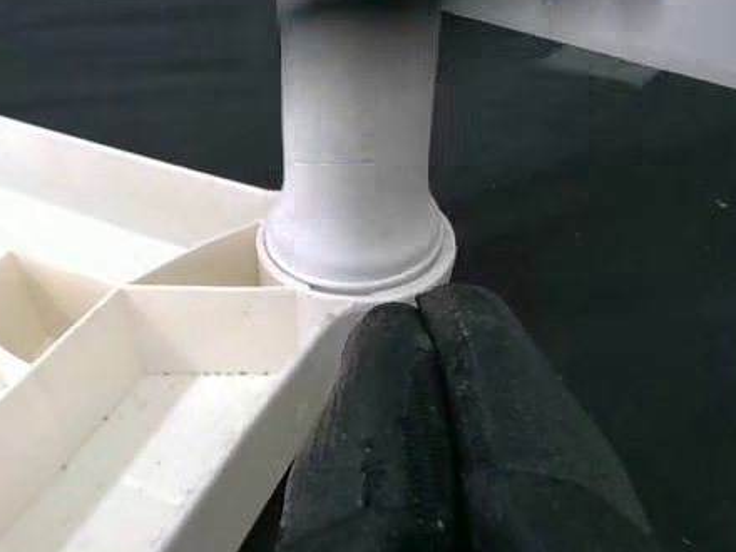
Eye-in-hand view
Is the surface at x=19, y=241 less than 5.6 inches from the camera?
Nope
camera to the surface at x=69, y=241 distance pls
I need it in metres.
About 0.251 metres
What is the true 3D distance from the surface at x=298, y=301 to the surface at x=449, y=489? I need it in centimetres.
About 12.7 centimetres
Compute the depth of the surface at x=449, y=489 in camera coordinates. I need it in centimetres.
About 6.2 centimetres
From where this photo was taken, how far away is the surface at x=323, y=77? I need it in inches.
About 6.2 inches
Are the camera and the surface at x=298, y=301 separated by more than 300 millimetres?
Nope
